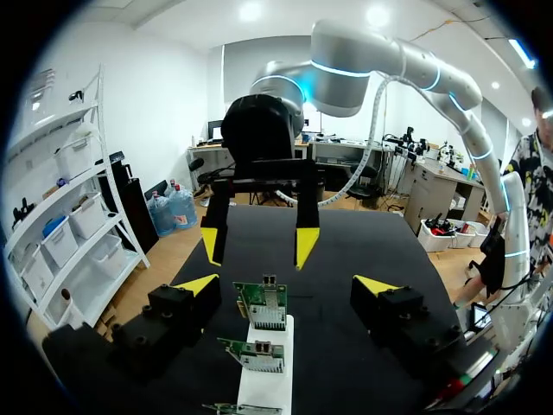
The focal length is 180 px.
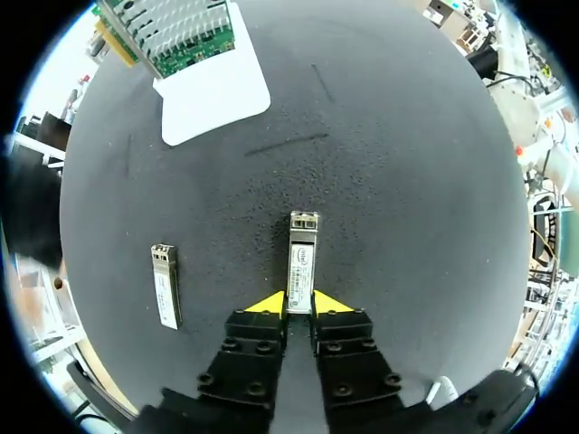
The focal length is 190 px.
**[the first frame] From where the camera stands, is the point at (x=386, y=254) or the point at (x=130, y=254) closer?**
point at (x=386, y=254)

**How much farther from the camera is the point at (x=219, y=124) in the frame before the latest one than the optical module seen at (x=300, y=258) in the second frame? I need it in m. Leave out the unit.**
2.64

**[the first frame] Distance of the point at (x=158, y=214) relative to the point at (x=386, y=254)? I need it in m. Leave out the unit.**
1.97

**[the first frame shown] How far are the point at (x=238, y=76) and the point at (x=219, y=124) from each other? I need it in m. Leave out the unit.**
0.94

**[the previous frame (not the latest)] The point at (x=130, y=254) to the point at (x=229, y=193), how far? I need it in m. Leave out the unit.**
1.71

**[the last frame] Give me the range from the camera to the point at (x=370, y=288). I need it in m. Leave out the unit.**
0.11

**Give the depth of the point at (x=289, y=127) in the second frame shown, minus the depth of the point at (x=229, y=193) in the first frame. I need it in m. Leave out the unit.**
-0.09

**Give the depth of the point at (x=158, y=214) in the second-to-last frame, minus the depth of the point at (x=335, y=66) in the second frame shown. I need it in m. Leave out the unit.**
1.46

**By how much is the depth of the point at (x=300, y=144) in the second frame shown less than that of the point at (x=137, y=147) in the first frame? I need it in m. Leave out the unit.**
1.34

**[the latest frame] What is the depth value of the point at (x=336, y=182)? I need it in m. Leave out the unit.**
0.11

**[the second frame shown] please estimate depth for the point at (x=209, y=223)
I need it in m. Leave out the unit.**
0.11

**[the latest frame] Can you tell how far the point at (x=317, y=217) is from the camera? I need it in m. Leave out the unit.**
0.11

